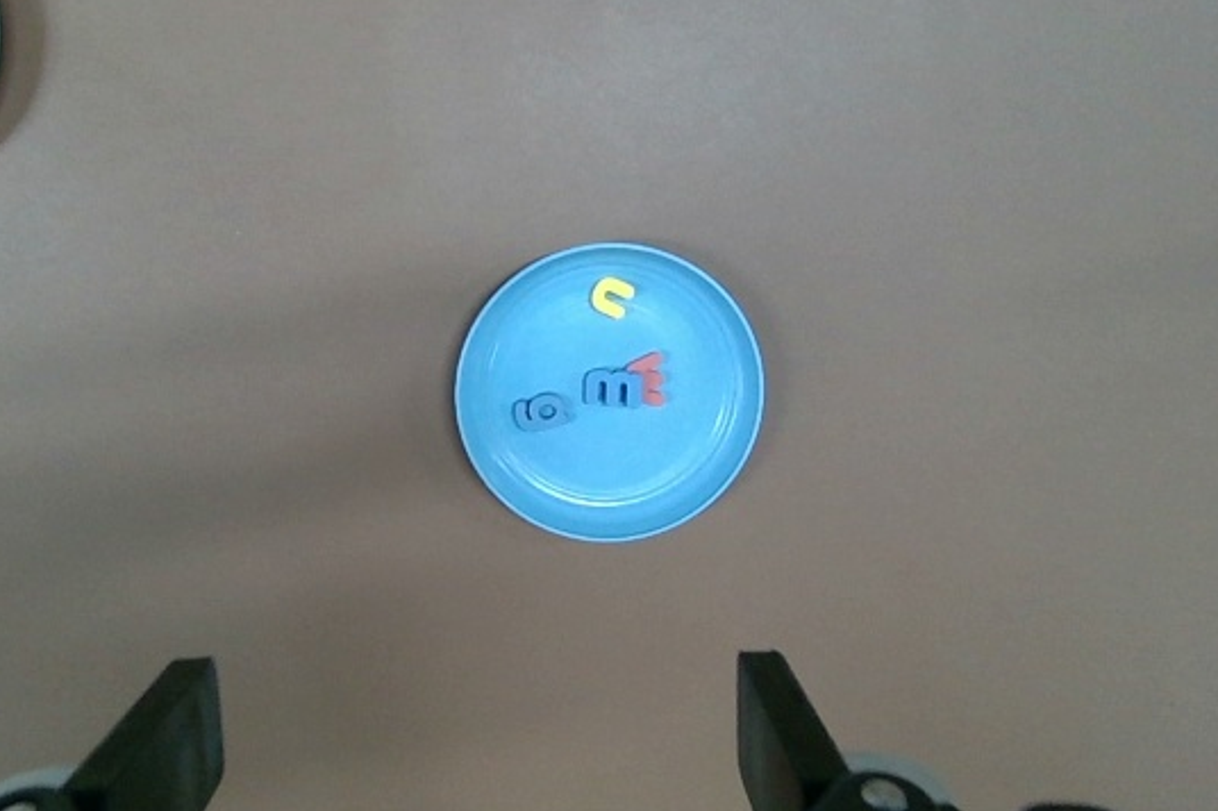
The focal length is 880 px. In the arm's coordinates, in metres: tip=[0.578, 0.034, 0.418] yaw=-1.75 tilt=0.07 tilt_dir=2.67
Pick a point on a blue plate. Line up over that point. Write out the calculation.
Blue plate: at (607, 389)
Going straight down, the gripper lands at: (529, 320)
Error right in the picture ≈ 0.051 m
Error up in the picture ≈ -0.047 m
Picture right, in the arm's axes = (cos(yaw), sin(yaw)) = (cos(-1.75), sin(-1.75)) = (-0.178, -0.984)
Picture up, in the arm's axes = (-sin(yaw), cos(yaw)) = (0.984, -0.178)
Move = error right * picture right + error up * picture up = 0.051 * (-0.178, -0.984) + (-0.047) * (0.984, -0.178) = (-0.055, -0.042) m
Goal = tip + move = (0.578, 0.034) + (-0.055, -0.042) = (0.523, -0.008) m
Length of the move = sqrt((-0.055)^2 + (-0.042)^2) = 0.069 m
Lined up already (within 0.02 m)? 0.069 >= 0.02, so no
